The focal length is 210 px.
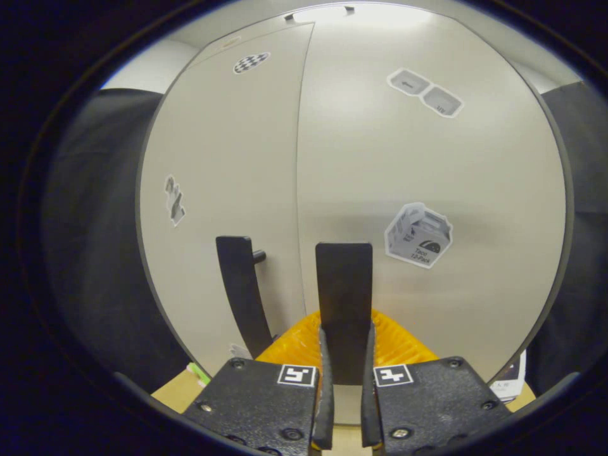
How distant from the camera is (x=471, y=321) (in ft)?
0.378

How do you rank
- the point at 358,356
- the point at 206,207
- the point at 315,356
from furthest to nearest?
the point at 206,207 → the point at 358,356 → the point at 315,356

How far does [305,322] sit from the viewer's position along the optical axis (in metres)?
0.119

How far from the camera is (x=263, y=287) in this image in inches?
6.76

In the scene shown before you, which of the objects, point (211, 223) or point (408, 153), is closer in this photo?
point (408, 153)

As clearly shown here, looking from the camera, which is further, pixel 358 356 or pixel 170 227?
pixel 170 227

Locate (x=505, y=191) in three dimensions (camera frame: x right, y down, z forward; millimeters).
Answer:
(152, -35, 95)

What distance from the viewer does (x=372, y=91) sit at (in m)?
0.122

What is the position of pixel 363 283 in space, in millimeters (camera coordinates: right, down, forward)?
(32, 34, 103)

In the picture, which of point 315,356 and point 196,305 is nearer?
point 315,356

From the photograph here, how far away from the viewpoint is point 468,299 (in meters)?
0.116

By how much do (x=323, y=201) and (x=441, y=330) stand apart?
163 millimetres

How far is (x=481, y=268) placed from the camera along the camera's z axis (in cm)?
11.0

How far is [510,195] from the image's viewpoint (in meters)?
0.093

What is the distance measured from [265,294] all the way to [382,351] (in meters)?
0.119

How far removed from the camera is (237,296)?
14.0 centimetres

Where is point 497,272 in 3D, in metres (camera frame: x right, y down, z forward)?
(0.154, 0.041, 0.104)

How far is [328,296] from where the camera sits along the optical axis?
108mm

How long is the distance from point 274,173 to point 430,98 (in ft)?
0.480

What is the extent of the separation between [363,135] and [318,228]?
85 millimetres

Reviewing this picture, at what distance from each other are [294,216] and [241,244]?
0.047 meters

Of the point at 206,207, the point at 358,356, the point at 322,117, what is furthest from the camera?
the point at 206,207

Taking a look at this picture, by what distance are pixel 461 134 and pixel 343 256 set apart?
0.450 ft
